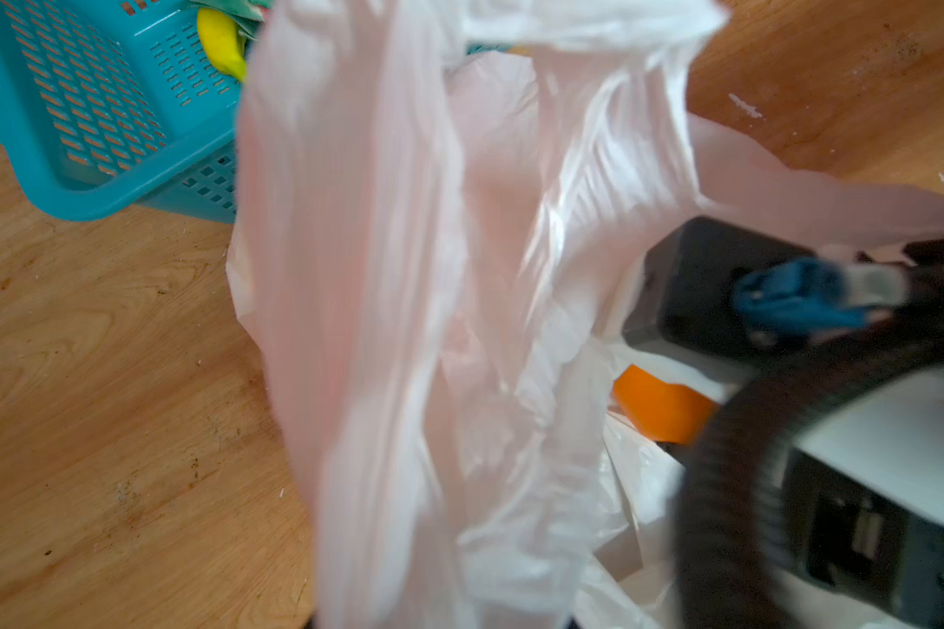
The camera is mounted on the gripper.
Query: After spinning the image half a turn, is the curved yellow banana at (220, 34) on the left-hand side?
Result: no
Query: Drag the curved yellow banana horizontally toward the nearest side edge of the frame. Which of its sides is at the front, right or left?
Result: left
